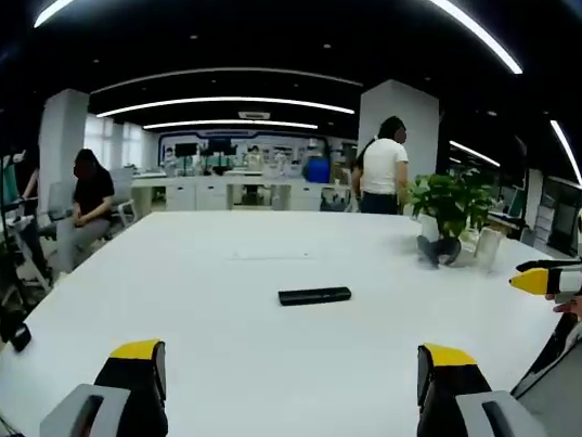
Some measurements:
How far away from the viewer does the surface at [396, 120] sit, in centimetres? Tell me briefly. The surface at [396, 120] has a depth from the camera of 171.6 cm.
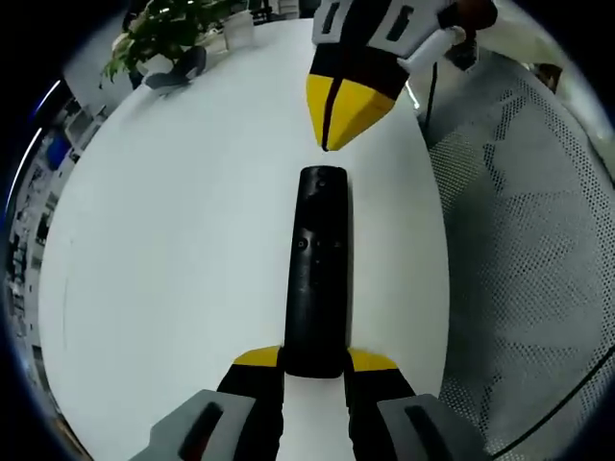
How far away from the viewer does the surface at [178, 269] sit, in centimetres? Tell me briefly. The surface at [178, 269] has a depth from the camera of 14.4 cm.
